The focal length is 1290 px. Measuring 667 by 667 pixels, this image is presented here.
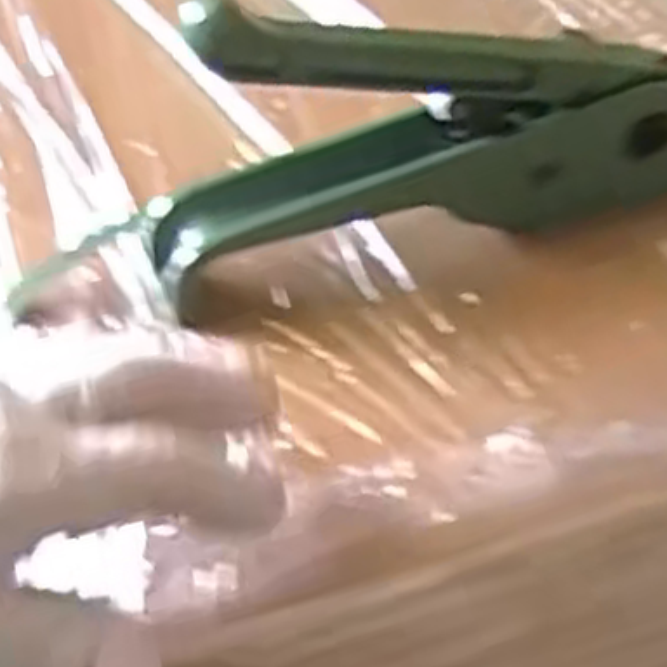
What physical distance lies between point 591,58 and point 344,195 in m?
0.111

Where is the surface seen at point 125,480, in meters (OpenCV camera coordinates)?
(-0.055, 0.039, 0.343)

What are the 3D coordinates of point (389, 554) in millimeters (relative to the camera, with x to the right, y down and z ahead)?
(18, 71, 424)

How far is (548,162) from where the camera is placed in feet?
1.692

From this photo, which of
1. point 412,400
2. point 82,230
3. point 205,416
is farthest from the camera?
point 82,230

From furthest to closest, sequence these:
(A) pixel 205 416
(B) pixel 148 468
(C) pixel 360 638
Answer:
1. (C) pixel 360 638
2. (A) pixel 205 416
3. (B) pixel 148 468

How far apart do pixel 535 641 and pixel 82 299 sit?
0.700ft

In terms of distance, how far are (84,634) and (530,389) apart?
195 mm

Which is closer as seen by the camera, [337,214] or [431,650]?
[431,650]

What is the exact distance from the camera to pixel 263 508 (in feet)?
1.223

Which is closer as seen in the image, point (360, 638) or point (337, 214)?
point (360, 638)

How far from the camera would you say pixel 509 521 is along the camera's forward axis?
0.435m

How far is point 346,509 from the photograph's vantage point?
0.431m

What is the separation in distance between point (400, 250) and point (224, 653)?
19.8 cm

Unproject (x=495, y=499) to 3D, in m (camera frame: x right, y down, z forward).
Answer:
(0.053, 0.055, 0.439)

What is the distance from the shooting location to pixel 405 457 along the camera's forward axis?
0.449 m

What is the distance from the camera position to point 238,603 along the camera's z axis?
41.0 centimetres

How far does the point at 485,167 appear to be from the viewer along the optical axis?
19.94 inches

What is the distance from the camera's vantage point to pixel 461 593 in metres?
0.432

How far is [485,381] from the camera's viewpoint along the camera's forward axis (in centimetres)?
47.4

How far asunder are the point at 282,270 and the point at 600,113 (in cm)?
14.0

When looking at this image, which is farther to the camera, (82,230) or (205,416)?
(82,230)

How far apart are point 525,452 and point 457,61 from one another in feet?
0.474
